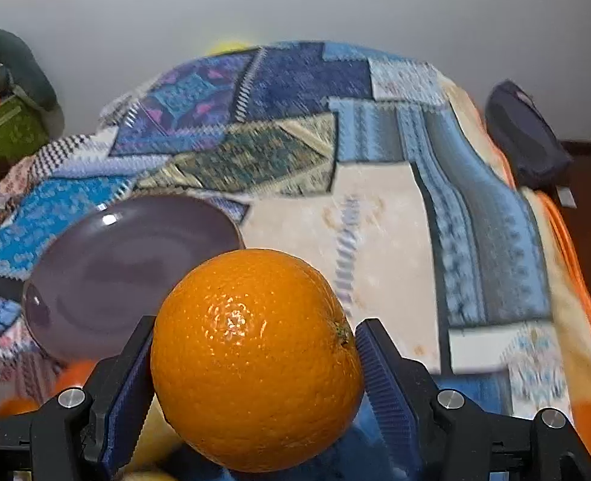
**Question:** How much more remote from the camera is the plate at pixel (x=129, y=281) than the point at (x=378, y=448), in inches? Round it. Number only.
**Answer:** 4

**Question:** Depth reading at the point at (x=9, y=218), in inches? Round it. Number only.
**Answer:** 19

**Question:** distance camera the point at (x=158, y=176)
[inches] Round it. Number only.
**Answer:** 18

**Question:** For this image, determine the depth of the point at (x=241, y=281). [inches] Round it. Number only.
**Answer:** 4

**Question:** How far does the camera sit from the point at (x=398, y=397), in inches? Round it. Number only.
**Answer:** 3

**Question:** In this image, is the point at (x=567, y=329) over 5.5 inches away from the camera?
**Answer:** Yes.

